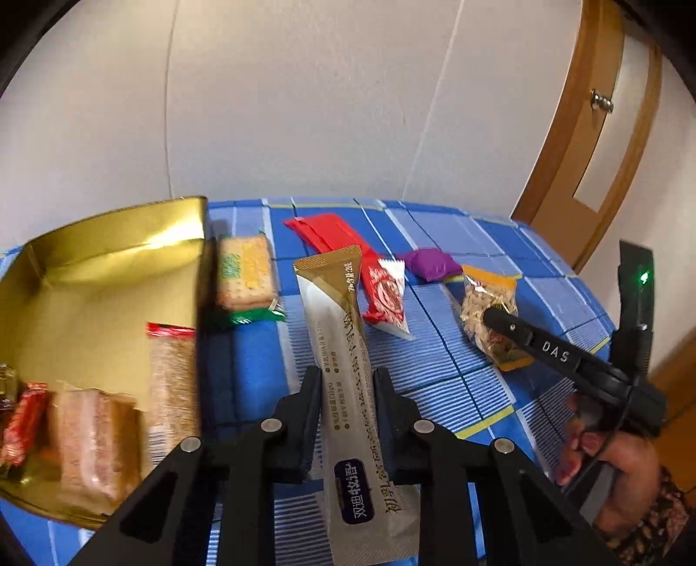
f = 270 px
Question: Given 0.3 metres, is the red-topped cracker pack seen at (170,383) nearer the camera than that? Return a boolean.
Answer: true

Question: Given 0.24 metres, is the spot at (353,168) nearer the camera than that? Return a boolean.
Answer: false

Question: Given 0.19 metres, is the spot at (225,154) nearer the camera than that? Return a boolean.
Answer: false

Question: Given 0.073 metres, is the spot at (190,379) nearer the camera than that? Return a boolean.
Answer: false

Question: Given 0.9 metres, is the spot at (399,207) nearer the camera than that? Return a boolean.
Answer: true

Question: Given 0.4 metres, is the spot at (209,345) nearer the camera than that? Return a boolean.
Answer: true

